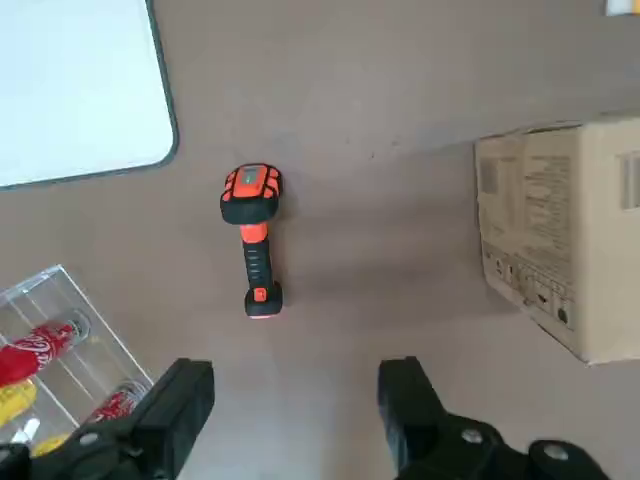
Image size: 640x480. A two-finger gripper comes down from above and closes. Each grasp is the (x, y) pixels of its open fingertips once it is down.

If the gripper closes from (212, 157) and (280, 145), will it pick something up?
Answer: No

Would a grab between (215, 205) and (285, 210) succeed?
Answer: Yes

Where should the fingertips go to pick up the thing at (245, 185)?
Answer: [[216, 201], [283, 193]]

